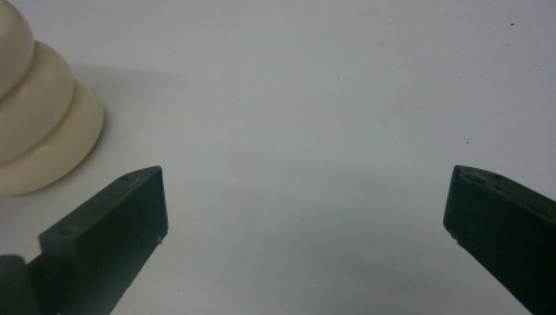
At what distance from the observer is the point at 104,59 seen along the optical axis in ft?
0.904

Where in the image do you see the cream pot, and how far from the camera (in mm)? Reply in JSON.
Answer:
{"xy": [39, 131], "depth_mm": 174}

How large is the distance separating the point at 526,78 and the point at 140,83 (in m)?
0.296

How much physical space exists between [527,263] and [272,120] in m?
0.162

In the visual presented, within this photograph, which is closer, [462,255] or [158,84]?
[462,255]

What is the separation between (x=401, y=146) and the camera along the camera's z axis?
18.0cm

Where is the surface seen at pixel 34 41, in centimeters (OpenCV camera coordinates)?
(-15.4, -7.3, 17.9)

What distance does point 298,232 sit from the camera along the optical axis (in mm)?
160

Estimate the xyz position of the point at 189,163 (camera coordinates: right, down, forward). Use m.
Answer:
(-0.060, 0.004, 0.195)

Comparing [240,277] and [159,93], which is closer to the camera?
[240,277]

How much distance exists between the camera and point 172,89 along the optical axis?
0.237 m

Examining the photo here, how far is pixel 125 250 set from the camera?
72mm

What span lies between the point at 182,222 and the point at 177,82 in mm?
127

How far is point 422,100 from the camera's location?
196 millimetres

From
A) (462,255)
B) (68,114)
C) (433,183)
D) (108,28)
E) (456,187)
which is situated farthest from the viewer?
(108,28)

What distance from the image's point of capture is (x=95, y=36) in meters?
0.301

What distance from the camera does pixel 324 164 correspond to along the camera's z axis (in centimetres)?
18.1

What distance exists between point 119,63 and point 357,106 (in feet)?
0.730
